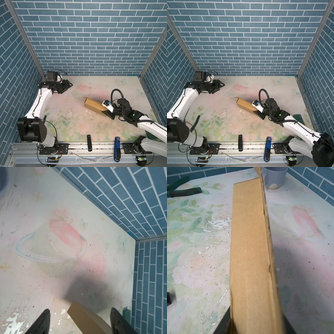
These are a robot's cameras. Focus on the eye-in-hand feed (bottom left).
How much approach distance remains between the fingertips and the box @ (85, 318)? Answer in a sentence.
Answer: Projected onto the approach axis, the distance from the fingertips to the box @ (85, 318) comes to 10.2 centimeters.
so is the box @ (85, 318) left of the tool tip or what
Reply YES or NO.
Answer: NO.
